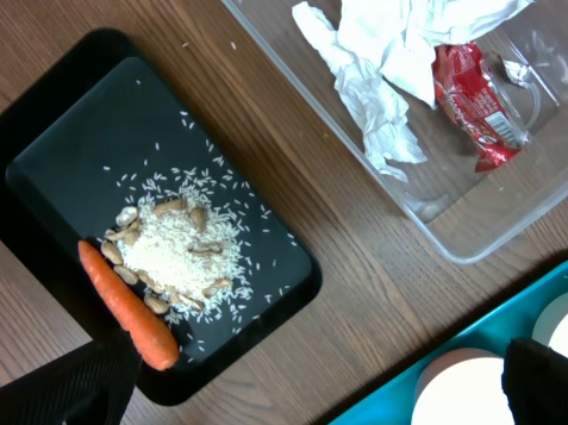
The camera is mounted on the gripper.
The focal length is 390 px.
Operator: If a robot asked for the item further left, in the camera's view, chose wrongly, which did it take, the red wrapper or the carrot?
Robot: the red wrapper
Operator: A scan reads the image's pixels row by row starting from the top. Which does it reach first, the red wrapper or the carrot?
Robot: the red wrapper
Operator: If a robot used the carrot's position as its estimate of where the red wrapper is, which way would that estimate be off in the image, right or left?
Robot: left
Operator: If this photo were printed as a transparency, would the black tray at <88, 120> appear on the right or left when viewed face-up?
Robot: left
